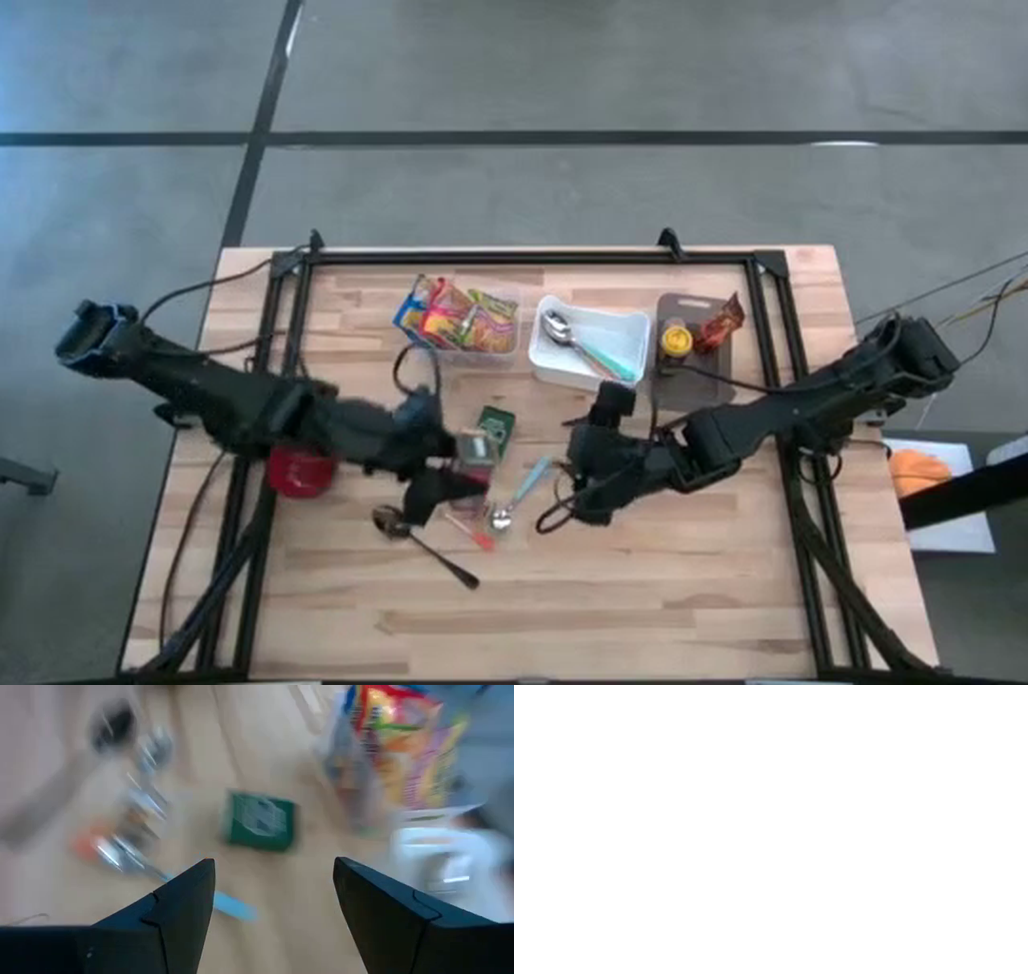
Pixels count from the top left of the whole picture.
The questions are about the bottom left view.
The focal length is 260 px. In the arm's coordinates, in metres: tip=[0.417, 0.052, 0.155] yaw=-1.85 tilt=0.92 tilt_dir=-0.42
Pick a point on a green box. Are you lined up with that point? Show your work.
Green box: pixel (261, 821)
Going straight down, the gripper lands at: (236, 937)
Offset right in the picture ≈ 0.018 m
Offset up in the picture ≈ 0.111 m
Picture right, in the arm's axes = (cos(yaw), sin(yaw)) = (cos(-1.85), sin(-1.85)) = (-0.276, -0.961)
Picture up, in the arm's axes = (-sin(yaw), cos(yaw)) = (0.961, -0.276)
Move = offset right × picture right + offset up × picture up = 0.018 × (-0.276, -0.961) + 0.111 × (0.961, -0.276) = (0.102, -0.048) m
New position = tip + move = (0.417, 0.052) + (0.102, -0.048) = (0.519, 0.004) m
Length of the move = √(0.102² + (-0.048)²) = 0.113 m
Lined up (within 0.02 m)? 0.113 ≥ 0.02, so no
